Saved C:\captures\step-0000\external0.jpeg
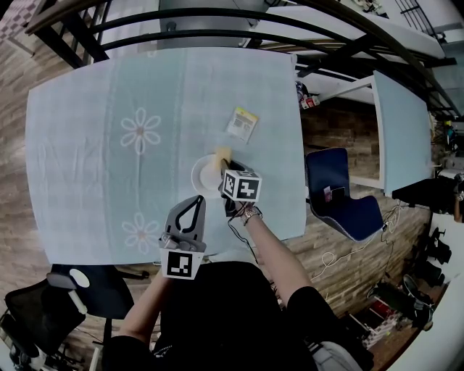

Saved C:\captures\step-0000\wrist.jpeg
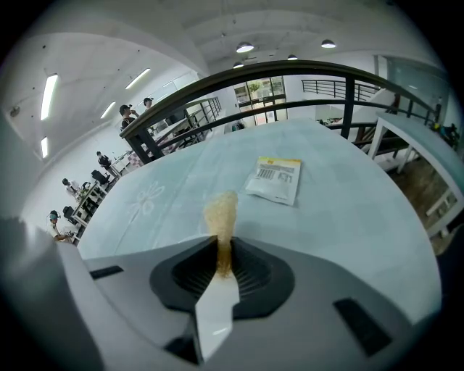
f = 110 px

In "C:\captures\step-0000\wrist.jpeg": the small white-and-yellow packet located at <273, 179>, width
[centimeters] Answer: about 8.7 cm
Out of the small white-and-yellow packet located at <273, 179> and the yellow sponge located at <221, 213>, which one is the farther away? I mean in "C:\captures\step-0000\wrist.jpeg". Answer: the small white-and-yellow packet
